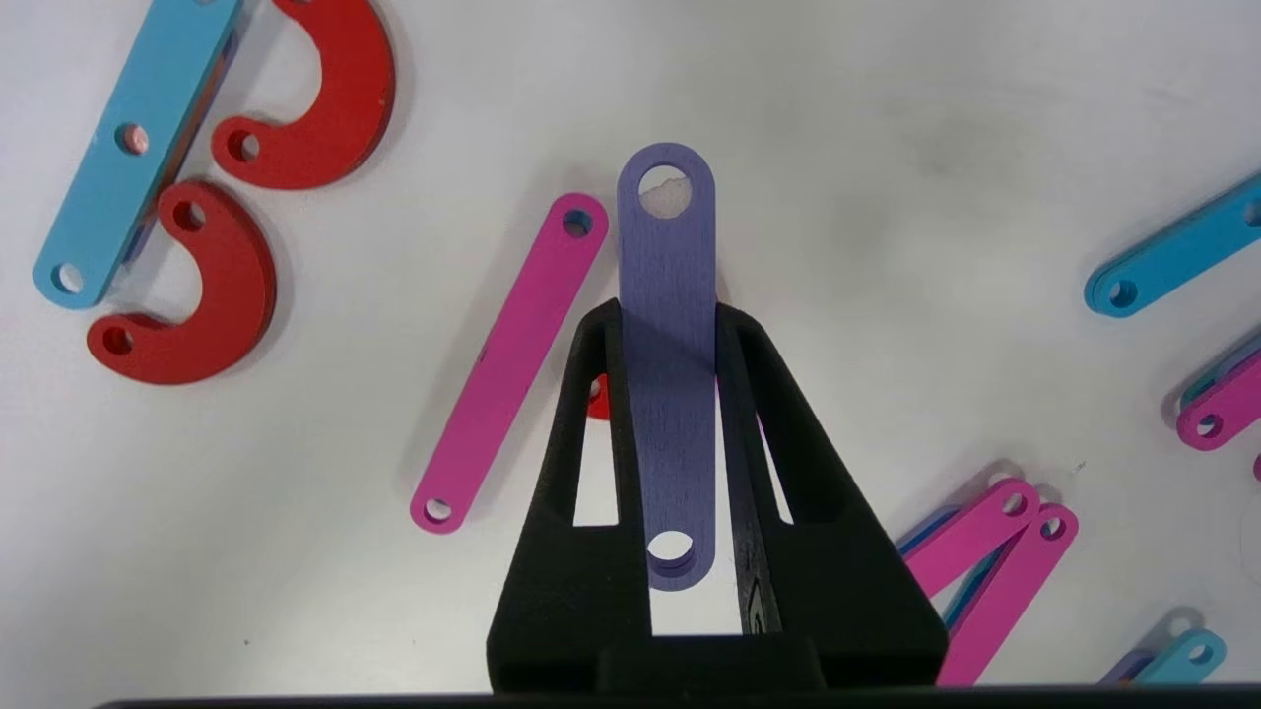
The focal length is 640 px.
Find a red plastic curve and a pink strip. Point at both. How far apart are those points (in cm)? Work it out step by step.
Red plastic curve: at (160, 353), depth ~ 21.0 cm
Pink strip: at (563, 254), depth ~ 20.5 cm
Difference in the image plane ~ 13.9 cm
Depth difference = 21.0 - 20.5 = 0.5 cm
Distance = sqrt(difference in the image plane**2 + depth difference**2) = sqrt(13.9**2 + 0.5**2) = 13.9 cm
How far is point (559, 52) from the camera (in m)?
0.20
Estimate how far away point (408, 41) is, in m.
0.20
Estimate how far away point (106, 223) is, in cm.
19.6
